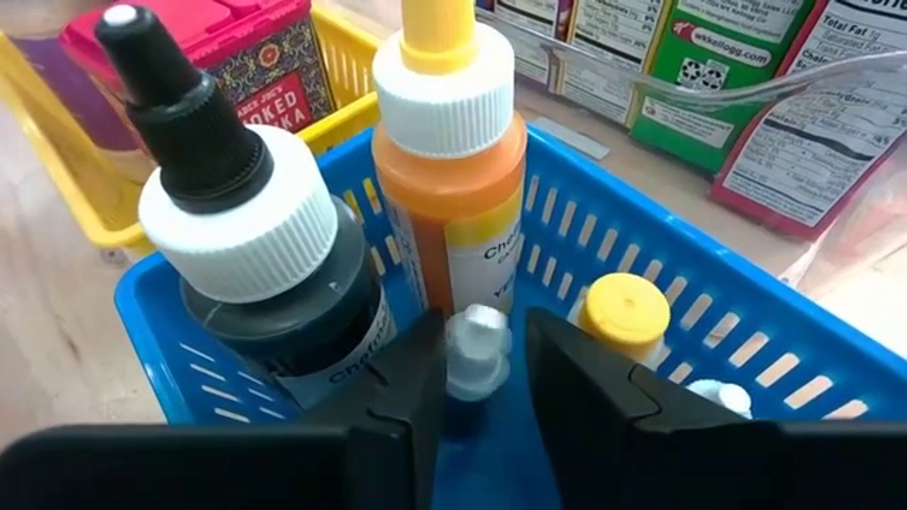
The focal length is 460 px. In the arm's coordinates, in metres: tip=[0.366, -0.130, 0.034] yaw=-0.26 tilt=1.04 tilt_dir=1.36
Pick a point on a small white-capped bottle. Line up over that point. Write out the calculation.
Small white-capped bottle: pixel (475, 343)
Going straight down, the gripper lands at: (495, 332)
Gap right in the image ~ -0.005 m
Gap up in the image ~ -0.006 m
Image right, in the arm's axes = (cos(yaw), sin(yaw)) = (cos(-0.26), sin(-0.26)) = (0.966, -0.257)
Image up, in the arm's axes = (-sin(yaw), cos(yaw)) = (0.257, 0.966)
Move = gap right * image right + gap up * image up = -0.005 * (0.966, -0.257) + (-0.006) * (0.257, 0.966) = (-0.006, -0.005) m
Target = tip + move = (0.366, -0.130) + (-0.006, -0.005) = (0.360, -0.135) m
Distance to move = sqrt((-0.006)**2 + (-0.005)**2) = 0.008 m
Lined up to begin with (within 0.02 m)? 0.008 < 0.02, so yes
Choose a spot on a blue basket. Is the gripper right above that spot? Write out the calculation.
Blue basket: pixel (199, 370)
Going straight down, the gripper lands at: (495, 332)
Gap right in the image ~ -0.069 m
Gap up in the image ~ -0.009 m
Image right, in the arm's axes = (cos(yaw), sin(yaw)) = (cos(-0.26), sin(-0.26)) = (0.966, -0.257)
Image up, in the arm's axes = (-sin(yaw), cos(yaw)) = (0.257, 0.966)
Move = gap right * image right + gap up * image up = -0.069 * (0.966, -0.257) + (-0.009) * (0.257, 0.966) = (-0.069, 0.009) m
Target = tip + move = (0.366, -0.130) + (-0.069, 0.009) = (0.297, -0.121) m
Distance to move = sqrt((-0.069)**2 + 0.009**2) = 0.070 m
Lined up (within 0.02 m)? 0.070 >= 0.02, so no
